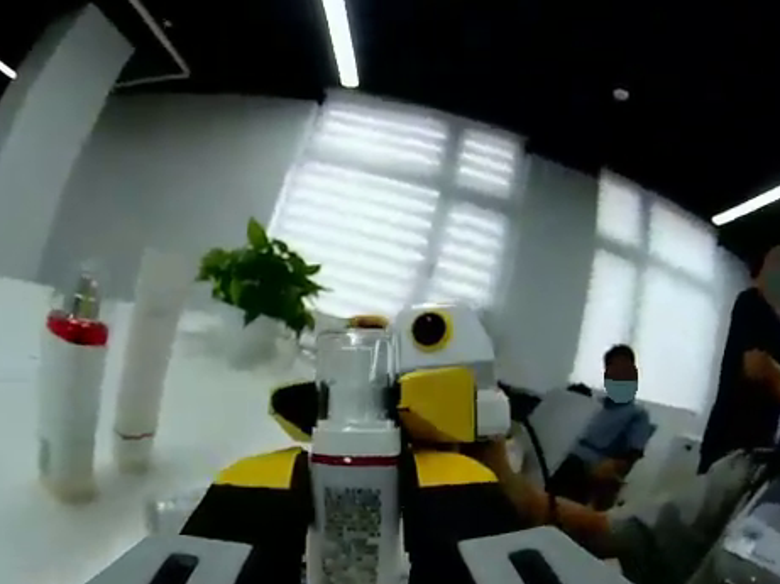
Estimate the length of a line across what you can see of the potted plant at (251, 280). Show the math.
Real size ≈ 27.7 cm
Edge pixels: (228, 250), (287, 329)
Size in pixels = √((287 − 228)² + (329 − 250)²) = 99 px
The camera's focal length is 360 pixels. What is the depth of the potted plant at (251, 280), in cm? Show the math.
Distance = focal length × real size / size in pixels = 360 × 27.7 / 99 = 100.7 cm
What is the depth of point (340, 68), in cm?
214.3
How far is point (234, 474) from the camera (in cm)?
8.7
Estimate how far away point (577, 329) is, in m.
2.22
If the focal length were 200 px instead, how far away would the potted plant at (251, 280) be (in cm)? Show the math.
Distance = focal length × real size / size in pixels = 200 × 27.7 / 99 = 56.0 cm
